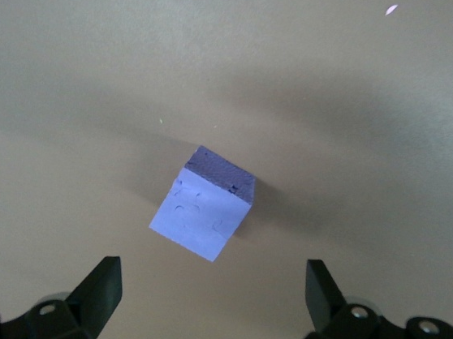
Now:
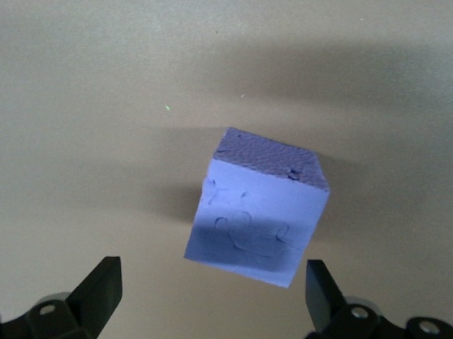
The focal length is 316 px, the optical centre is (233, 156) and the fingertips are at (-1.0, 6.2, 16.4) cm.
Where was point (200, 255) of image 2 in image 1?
[160, 228]
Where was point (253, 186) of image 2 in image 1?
[205, 191]
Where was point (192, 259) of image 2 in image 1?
[153, 230]
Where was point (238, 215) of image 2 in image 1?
[192, 206]
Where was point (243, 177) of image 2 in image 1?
[200, 183]
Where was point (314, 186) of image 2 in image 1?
[243, 199]
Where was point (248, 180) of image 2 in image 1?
[203, 186]
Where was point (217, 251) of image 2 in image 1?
[172, 227]
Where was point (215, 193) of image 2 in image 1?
[180, 189]
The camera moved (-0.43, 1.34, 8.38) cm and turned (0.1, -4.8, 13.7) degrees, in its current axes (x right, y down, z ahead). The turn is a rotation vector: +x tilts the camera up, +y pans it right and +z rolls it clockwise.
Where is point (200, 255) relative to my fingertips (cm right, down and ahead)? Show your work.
Match in image 1: (160, 228)
Lens distortion: small, but there's too little parallax to triangulate reliably
Depth ≈ 16.8 cm
Right of the camera = (x − centre x) × depth ÷ focal length = (200 − 233) × 16.8 ÷ 316 = -1.8 cm
Down from the camera = (y − centre y) × depth ÷ focal length = (255 − 156) × 16.8 ÷ 316 = 5.3 cm
Offset = (right, down, depth) − fingertips = (-1.8, 5.3, 16.8) − (-1.0, 6.2, 16.4) = (-0.8, -0.9, 0.4) cm
Between the fingers? yes
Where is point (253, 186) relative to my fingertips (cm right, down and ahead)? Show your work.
Match in image 1: (205, 191)
Lens distortion: small
With the camera's turn undone = (205, 191) rotated by (-0.1, 4.8, -13.7) degrees = (240, 194)
Parallax in x = 240 − 253 = -13 px
Pixels from centre = 240 − 233 = 7 px
Depth = (focal length × move right − pixels from centre × move ahead) ÷ parallax = (316 × (-0.43) − 7 × 8.38) ÷ (-13) = (-135.88 − 58.66) ÷ (-13) = -194.54 ÷ (-13) = 15.0 cm
Right of the camera = (x − centre x) × depth ÷ focal length = (253 − 233) × 15.0 ÷ 316 = 0.9 cm
Down from the camera = (y − centre y) × depth ÷ focal length = (186 − 156) × 15.0 ÷ 316 = 1.4 cm
Offset = (right, down, depth) − fingertips = (0.9, 1.4, 15.0) − (-1.0, 6.2, 16.4) = (1.9, -4.8, -1.4) cm
Between the fingers? no
